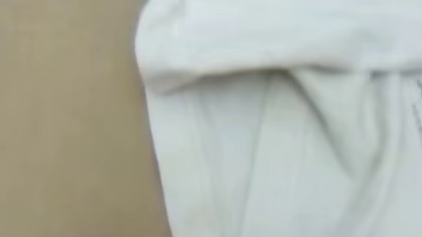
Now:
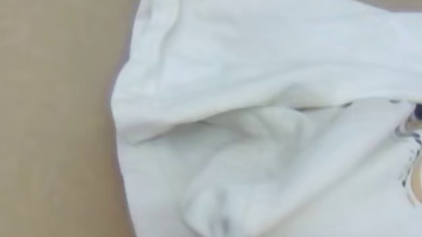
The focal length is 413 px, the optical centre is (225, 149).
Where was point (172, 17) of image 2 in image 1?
out of view
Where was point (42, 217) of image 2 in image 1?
[59, 162]
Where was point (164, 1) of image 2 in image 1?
out of view
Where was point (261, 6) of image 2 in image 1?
out of view
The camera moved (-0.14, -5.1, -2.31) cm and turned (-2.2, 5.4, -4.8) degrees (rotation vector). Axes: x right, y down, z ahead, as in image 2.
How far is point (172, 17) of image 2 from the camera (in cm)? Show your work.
Same point in image 1: out of view, so can't triangulate
Depth ≈ 27.4 cm
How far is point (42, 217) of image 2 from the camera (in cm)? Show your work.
Same point in image 1: (59, 162)
Lens distortion: too large to triangulate
Depth ≈ 23.3 cm
